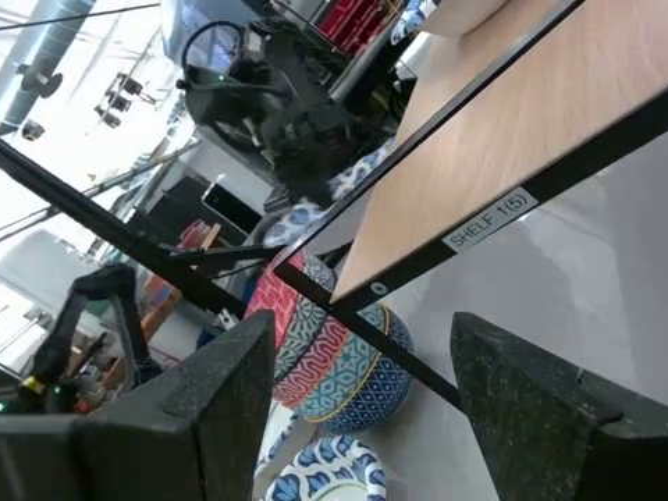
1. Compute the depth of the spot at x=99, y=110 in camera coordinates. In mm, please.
3677 mm.
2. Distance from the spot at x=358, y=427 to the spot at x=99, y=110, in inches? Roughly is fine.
159 in.
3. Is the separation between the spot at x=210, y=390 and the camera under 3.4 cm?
No.
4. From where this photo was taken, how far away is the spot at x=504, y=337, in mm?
88 mm.
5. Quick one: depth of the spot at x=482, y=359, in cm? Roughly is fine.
9 cm.
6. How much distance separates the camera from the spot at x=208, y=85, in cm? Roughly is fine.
52 cm.
